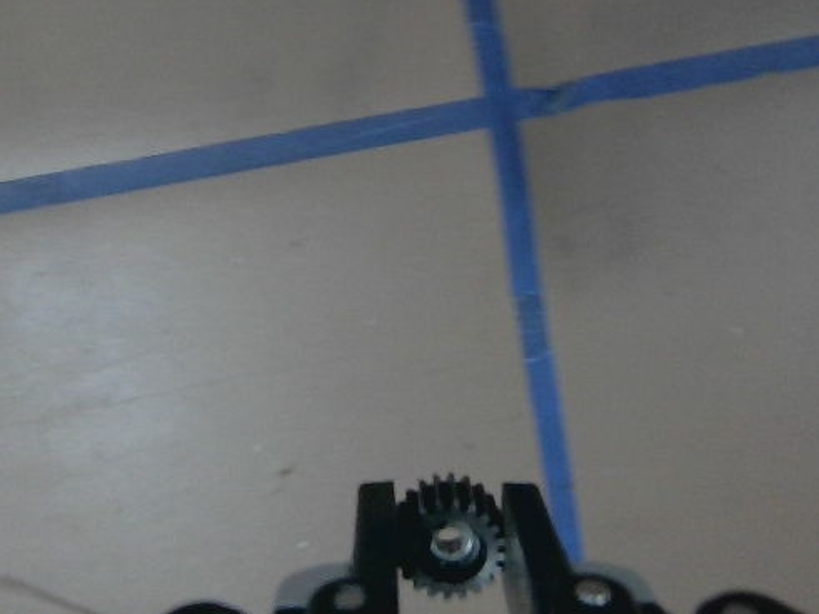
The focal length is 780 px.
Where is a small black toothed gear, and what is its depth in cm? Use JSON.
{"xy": [451, 501], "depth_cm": 14.5}
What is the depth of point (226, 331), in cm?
26.0
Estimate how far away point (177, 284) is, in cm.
25.6
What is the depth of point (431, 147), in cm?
25.0
